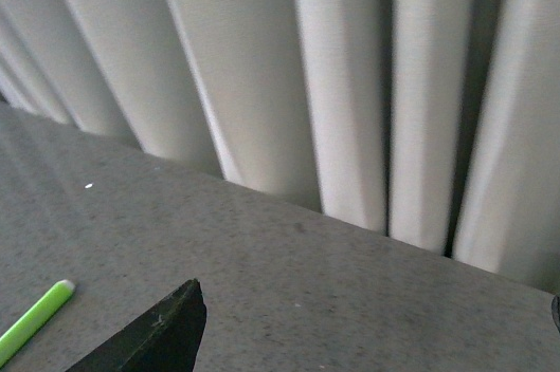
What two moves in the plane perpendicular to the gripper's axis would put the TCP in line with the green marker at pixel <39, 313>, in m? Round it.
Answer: It's 0.26 m left and 0.19 m down in the gripper's frame.
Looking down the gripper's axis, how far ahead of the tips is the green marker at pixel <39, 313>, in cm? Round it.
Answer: 18 cm ahead.
